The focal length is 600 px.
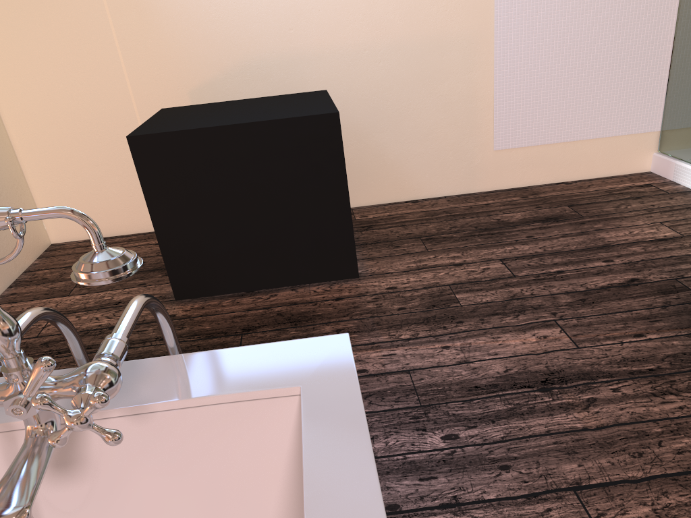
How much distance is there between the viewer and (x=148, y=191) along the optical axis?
99.8 inches

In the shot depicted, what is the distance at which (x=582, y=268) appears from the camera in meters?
2.68

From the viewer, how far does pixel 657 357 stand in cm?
200

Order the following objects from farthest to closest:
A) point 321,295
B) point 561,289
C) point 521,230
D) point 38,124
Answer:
point 38,124, point 521,230, point 321,295, point 561,289

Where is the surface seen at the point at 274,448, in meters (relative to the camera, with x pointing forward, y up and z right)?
(0.93, -0.26, -0.11)

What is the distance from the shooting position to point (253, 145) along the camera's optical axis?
2.49 metres

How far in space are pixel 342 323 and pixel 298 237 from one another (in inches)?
19.5

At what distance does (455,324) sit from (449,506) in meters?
0.93

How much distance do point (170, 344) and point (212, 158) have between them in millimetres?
1629

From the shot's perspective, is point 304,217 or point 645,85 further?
point 645,85

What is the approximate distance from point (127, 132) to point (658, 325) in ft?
9.62

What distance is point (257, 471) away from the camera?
940 mm

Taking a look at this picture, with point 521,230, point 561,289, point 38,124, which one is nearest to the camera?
point 561,289

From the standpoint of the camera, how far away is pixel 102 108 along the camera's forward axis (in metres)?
3.42

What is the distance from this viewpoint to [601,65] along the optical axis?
3570 mm

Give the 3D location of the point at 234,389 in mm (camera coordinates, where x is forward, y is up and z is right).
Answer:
(902, -161, -167)

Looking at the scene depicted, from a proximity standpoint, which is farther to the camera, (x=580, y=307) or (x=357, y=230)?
(x=357, y=230)

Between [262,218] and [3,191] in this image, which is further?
[3,191]

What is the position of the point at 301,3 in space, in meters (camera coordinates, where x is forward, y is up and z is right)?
(3.29, 1.54, -0.24)

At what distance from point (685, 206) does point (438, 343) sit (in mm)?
1934

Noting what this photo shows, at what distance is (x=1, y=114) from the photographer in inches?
133

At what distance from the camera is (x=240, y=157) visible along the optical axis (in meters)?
2.51

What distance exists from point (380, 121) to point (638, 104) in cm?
161
